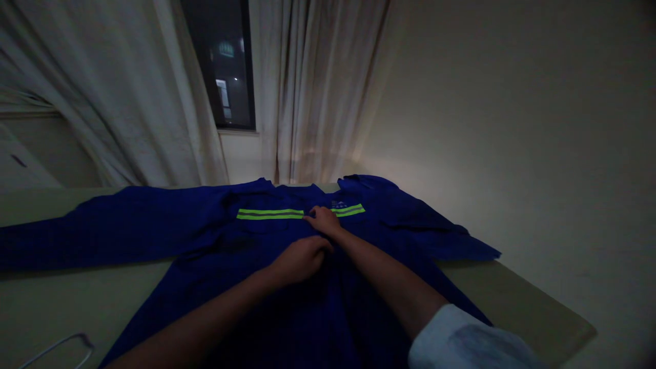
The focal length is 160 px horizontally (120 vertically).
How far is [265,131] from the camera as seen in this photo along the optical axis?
1.25 m

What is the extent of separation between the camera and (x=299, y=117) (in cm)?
117.8

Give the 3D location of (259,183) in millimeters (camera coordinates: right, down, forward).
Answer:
(-270, 22, 668)

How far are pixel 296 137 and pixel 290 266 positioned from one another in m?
1.20

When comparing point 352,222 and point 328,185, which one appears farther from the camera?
point 328,185

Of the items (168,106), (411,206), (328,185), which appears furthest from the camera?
(328,185)

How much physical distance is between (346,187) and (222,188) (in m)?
0.49

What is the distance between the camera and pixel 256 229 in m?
0.46

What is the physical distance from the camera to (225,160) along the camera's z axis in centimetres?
136.9

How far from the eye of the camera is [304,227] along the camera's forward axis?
0.52 metres

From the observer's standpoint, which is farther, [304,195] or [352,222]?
[304,195]

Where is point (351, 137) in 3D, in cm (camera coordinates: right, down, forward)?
(26.6, -52.4, 148.8)

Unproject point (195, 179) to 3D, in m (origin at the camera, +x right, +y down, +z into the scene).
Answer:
(-0.983, 0.003, 1.217)

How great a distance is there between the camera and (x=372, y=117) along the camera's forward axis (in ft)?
4.58

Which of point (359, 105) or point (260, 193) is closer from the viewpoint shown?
point (260, 193)

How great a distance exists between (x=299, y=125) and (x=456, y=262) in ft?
4.21

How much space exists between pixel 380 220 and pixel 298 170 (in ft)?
3.88

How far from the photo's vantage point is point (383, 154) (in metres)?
1.52

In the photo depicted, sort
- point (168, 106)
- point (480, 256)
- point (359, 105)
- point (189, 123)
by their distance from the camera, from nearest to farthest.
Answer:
point (480, 256) < point (168, 106) < point (189, 123) < point (359, 105)

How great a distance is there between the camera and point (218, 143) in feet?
3.99

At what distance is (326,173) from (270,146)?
644 mm

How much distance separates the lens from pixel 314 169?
1.62 meters

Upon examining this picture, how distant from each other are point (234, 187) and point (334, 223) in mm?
405
